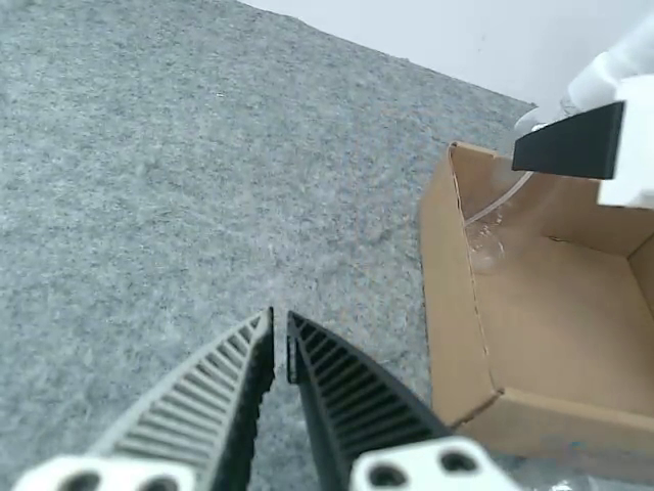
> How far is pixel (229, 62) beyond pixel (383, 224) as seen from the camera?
around 66 millimetres
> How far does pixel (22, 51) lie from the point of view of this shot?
around 335 millimetres
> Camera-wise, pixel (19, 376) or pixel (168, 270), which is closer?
pixel (19, 376)
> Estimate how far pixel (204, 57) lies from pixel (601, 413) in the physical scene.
around 368 millimetres
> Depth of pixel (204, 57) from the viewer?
around 385 millimetres
